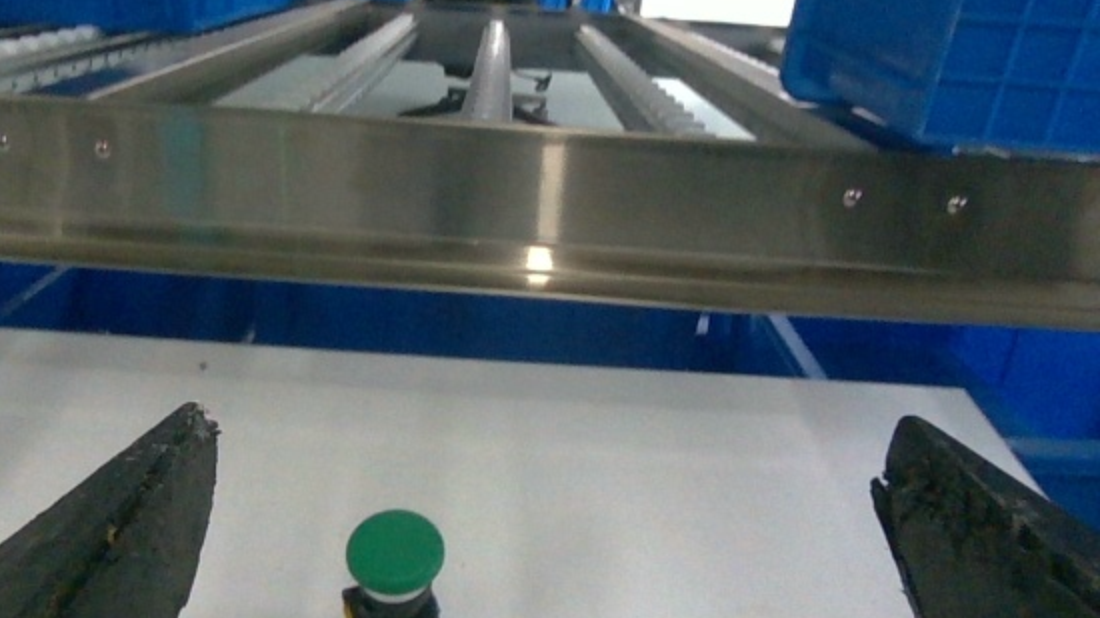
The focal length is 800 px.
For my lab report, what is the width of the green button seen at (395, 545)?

Around 3.7 cm, I'd say.

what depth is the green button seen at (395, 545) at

I'd say 31.2 cm.

